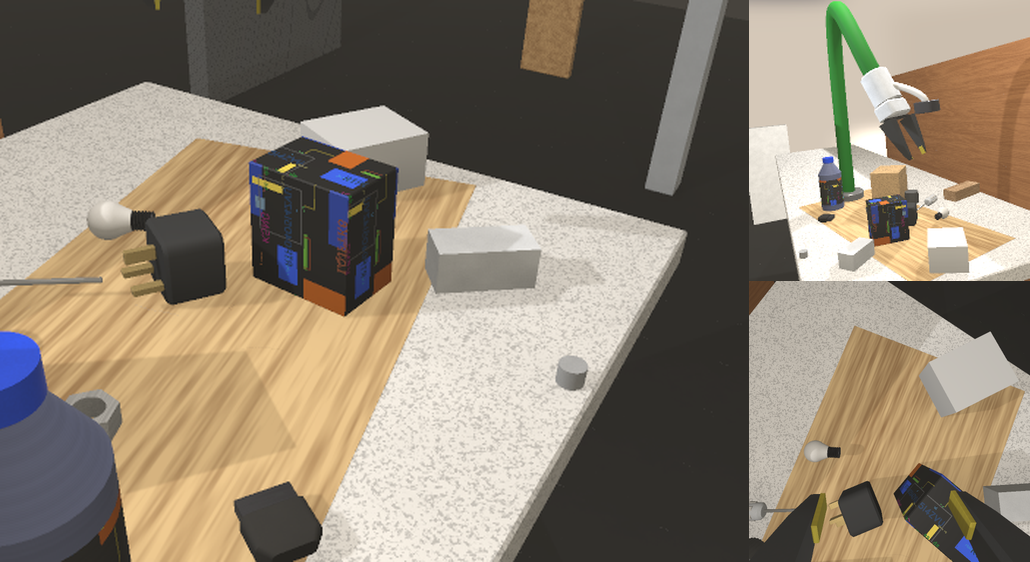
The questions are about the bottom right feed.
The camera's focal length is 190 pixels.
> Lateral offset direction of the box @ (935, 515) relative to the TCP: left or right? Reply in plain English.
My answer: right.
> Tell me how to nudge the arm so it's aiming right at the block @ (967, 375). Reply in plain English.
Jog 10.1 cm to the right and 3.4 cm up.
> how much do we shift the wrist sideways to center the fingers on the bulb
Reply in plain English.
Looks like 6.1 cm to the left.
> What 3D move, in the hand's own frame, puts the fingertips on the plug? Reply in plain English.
1.7 cm to the left, 9.3 cm down and 8.2 cm forward, gripper frame.
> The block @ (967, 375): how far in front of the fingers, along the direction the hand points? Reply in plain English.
That'd be 14.2 cm.
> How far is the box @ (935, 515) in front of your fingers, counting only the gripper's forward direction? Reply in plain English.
That'd be 5.1 cm.
